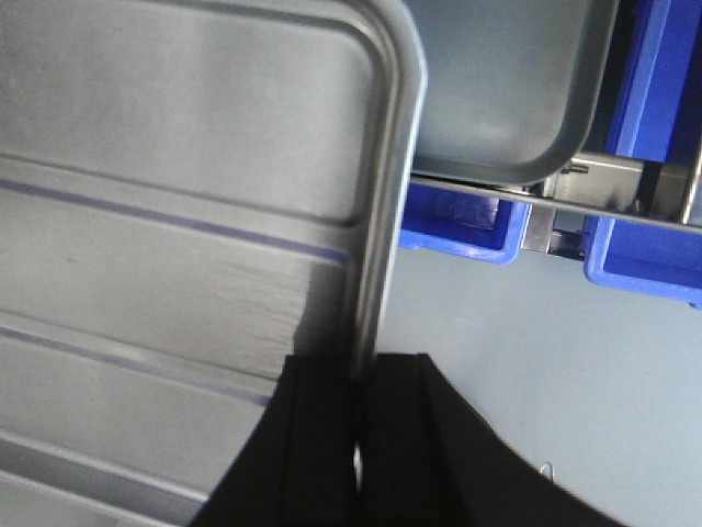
the spot at <4, 36> range from camera = 13.2 centimetres
distance camera to the spot at <193, 446> = 15.5 centimetres
the spot at <193, 446> to the spot at <158, 24> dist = 11.2 centimetres
depth at the spot at <158, 24> = 12.8 centimetres
further back: the spot at <604, 334> or the spot at <406, 388> = the spot at <604, 334>
the spot at <547, 108> range from camera = 26.7 centimetres
distance from camera to the spot at <136, 473> = 16.5 centimetres
